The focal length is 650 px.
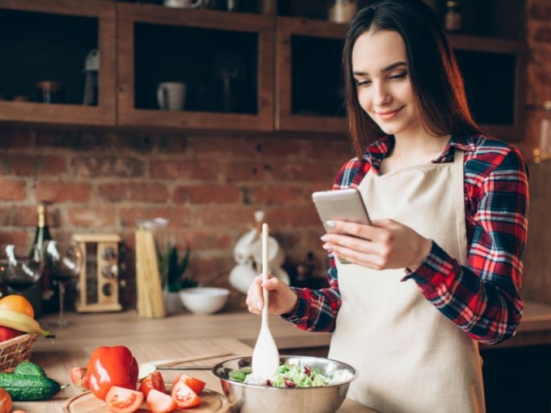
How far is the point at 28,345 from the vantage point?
1.47 meters

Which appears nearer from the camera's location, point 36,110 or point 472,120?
point 472,120

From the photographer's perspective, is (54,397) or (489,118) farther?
(489,118)

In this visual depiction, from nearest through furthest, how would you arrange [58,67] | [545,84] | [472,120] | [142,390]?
[142,390] → [472,120] → [58,67] → [545,84]

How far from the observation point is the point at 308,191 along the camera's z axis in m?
2.79

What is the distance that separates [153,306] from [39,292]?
378 mm

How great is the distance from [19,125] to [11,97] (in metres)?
0.18

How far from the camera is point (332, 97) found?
2.69m

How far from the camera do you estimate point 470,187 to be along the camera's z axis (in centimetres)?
136

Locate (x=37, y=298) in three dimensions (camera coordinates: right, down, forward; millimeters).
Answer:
(-790, 306, 2159)

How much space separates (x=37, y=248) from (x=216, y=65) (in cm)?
95

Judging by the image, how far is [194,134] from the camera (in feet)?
8.41

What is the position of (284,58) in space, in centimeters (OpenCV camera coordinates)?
(3, -53, 233)

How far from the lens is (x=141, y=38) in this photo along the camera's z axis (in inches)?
97.4

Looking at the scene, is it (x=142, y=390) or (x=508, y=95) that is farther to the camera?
(x=508, y=95)

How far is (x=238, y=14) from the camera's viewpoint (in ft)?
7.52

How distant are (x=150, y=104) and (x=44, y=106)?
1.55 ft

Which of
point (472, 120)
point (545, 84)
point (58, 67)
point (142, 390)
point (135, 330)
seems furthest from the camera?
point (545, 84)

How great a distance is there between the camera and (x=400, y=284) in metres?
1.41

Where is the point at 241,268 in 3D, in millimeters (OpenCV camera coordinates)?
(-132, 242, 2516)

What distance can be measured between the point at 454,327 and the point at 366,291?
22 centimetres

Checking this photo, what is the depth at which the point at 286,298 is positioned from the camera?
138 centimetres

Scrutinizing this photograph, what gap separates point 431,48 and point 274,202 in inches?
57.6
